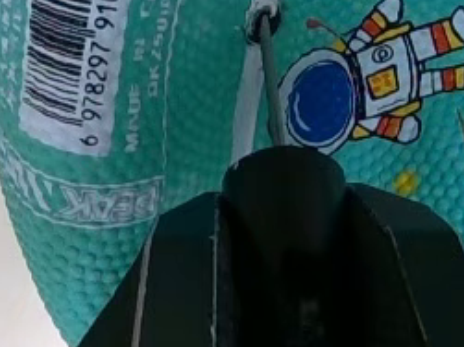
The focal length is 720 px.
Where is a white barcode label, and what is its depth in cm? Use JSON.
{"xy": [74, 6], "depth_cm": 10.1}
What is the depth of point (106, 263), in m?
0.111
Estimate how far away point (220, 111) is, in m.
0.118
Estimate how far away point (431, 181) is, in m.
0.117
